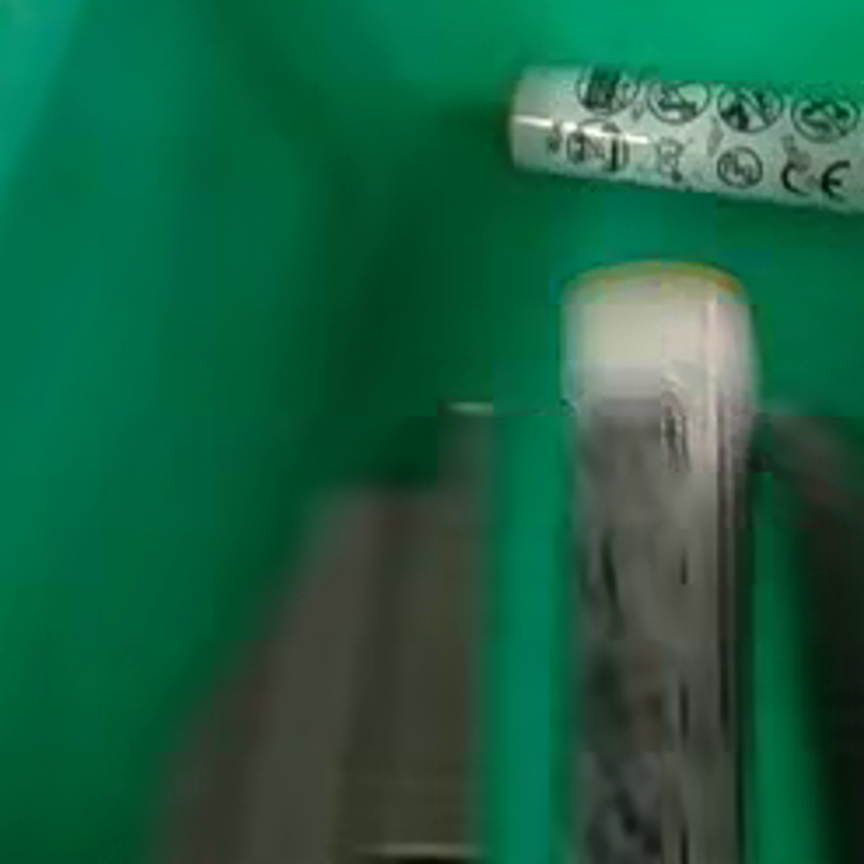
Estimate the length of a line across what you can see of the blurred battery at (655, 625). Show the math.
Physical size ≈ 1.1 cm
Endpoints: (577, 624), (737, 627)
Size in pixels = √((737 - 577)² + (627 - 624)²) = 160 px
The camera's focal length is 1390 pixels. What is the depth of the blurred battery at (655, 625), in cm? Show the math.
Depth = focal length × physical size / size in pixels = 1390 × 1.1 / 160 = 9.6 cm
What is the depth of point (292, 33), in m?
0.163
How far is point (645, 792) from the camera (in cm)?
9.5
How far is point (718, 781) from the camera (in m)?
0.096
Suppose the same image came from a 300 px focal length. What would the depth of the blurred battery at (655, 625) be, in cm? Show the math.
Depth = focal length × physical size / size in pixels = 300 × 1.1 / 160 = 2.1 cm
